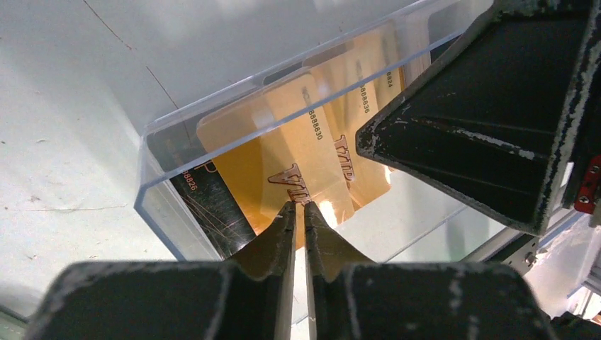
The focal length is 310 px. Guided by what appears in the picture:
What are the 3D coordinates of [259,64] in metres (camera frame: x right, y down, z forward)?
(-0.021, -0.051, 0.146)

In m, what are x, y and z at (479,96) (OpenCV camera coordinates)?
(0.055, -0.023, 0.095)

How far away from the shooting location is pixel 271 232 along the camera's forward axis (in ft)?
0.34

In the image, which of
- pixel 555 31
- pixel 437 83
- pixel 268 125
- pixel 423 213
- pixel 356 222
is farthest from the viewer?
pixel 423 213

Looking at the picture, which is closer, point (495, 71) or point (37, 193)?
point (495, 71)

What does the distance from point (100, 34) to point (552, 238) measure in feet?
1.67

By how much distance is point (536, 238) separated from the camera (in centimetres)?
35.6

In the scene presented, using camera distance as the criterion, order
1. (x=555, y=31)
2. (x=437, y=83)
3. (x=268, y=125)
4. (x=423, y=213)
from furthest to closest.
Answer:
(x=423, y=213), (x=268, y=125), (x=437, y=83), (x=555, y=31)

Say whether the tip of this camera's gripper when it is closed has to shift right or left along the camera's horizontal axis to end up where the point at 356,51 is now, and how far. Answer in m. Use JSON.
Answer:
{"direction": "right", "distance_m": 0.028}

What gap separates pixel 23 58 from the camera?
0.11 meters

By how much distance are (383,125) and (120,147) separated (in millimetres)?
116

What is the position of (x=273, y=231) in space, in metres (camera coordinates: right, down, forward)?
(-0.010, 0.021, 0.104)

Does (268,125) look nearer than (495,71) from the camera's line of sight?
No

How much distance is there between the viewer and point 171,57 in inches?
5.08

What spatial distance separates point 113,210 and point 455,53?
157 mm

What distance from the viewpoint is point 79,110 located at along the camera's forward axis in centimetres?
12.3

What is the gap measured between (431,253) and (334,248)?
0.781 feet

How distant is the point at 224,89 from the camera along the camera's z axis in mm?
144

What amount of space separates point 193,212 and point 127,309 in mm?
113

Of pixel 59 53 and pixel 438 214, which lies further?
pixel 438 214

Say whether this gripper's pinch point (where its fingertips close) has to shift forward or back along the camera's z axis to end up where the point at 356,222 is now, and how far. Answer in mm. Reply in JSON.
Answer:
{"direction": "forward", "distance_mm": 74}

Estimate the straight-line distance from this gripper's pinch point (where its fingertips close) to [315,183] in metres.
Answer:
0.01

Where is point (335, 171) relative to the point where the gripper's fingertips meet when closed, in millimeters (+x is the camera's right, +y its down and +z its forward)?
(18, -18, 7)

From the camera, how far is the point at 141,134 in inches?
5.37

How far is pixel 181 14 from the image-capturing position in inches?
4.89

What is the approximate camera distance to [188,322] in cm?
3.0

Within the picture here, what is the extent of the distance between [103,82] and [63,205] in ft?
0.19
